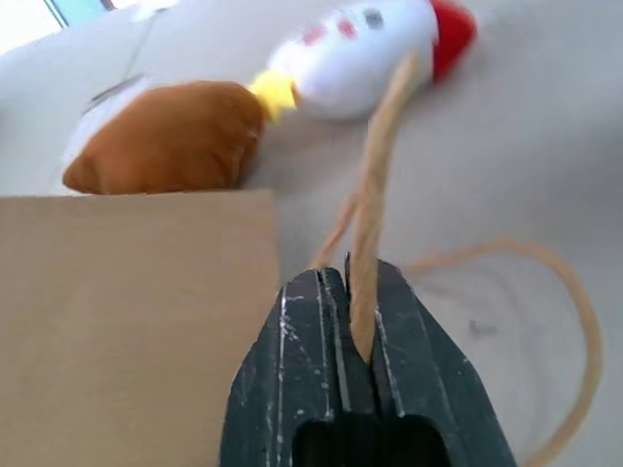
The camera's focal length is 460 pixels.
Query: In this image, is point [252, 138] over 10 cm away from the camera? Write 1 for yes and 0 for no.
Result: 1
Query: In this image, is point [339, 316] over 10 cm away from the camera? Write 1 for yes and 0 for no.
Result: 0
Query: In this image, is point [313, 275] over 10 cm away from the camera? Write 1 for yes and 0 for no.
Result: 0
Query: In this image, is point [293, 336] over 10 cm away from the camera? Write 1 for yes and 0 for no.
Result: 0
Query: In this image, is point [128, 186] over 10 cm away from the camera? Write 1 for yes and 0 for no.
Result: 1
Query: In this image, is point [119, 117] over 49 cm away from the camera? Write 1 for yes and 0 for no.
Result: 0
